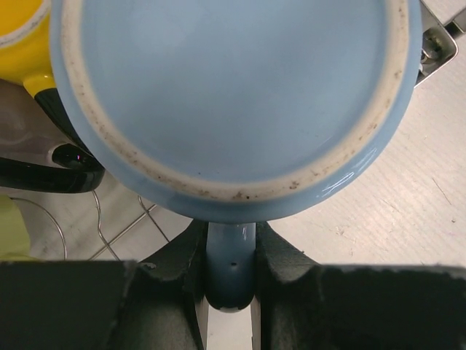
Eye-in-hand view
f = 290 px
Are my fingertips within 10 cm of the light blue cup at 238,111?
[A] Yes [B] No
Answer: A
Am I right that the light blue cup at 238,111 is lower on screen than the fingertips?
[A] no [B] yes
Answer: A
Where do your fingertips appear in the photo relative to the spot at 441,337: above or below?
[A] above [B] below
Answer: A
